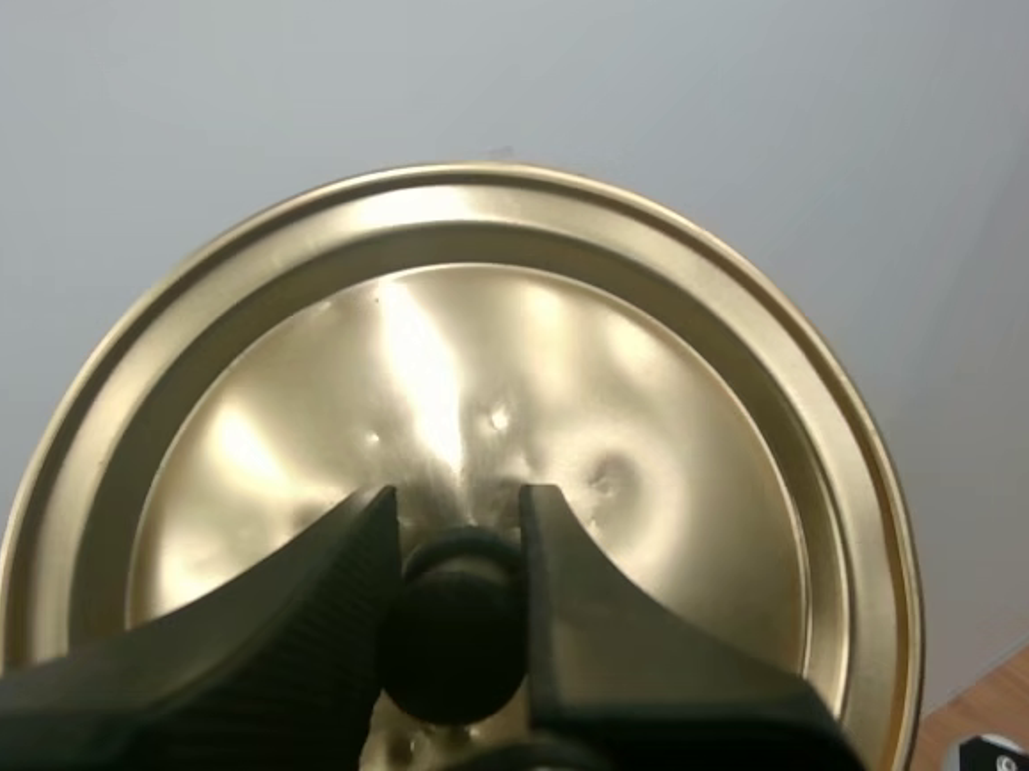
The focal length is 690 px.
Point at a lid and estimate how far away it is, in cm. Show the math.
Location: (455, 334)
Edges: (67, 398), (895, 487)
Size in the image = sqrt((895 - 67)^2 + (487 - 398)^2) = 833 px
Physical size ≈ 16.0 cm
Depth = focal length * physical size / size in the image = 690 * 16.0 / 833 = 13.3 cm
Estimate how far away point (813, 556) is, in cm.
13.5
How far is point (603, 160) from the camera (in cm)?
36.5
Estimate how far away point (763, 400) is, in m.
0.135
